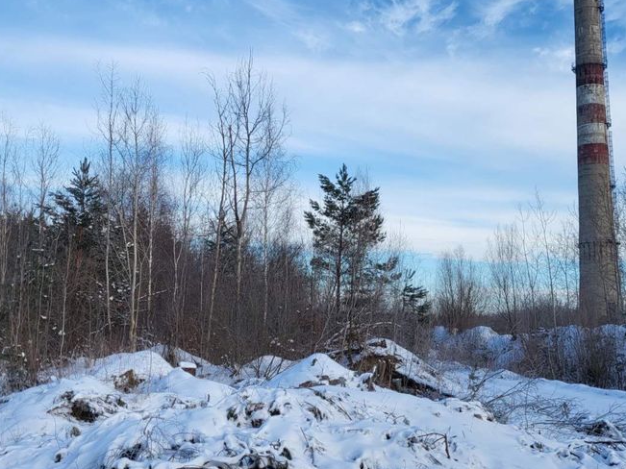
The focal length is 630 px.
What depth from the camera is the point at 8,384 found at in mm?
10891

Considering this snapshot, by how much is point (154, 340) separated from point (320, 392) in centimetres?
1077

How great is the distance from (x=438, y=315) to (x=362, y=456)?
1184 inches

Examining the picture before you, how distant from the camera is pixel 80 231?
2638 centimetres

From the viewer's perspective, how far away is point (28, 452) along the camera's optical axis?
5.74 meters

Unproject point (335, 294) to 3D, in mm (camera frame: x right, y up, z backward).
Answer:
(675, -1833, -19413)

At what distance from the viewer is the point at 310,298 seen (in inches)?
672

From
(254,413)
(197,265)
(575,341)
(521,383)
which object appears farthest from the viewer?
(197,265)

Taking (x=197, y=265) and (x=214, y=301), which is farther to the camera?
(x=197, y=265)

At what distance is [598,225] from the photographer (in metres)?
25.9

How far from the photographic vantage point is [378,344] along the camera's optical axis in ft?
45.1

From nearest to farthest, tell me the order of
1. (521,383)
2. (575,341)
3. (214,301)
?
1. (521,383)
2. (214,301)
3. (575,341)

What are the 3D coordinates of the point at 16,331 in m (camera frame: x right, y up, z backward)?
(-5.51, -1.80, -11.89)

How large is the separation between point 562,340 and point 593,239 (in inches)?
312

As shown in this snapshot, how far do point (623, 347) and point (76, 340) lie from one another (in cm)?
1579

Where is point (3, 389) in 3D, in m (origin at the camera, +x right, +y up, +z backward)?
(-5.17, -2.59, -10.70)

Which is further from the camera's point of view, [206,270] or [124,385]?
[206,270]

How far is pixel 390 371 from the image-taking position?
1261 centimetres

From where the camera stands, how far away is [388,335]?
17648 millimetres

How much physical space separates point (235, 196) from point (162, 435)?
14.9 meters

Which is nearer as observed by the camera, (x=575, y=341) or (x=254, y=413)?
(x=254, y=413)

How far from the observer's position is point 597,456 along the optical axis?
690 centimetres

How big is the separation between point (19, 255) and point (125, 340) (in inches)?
282
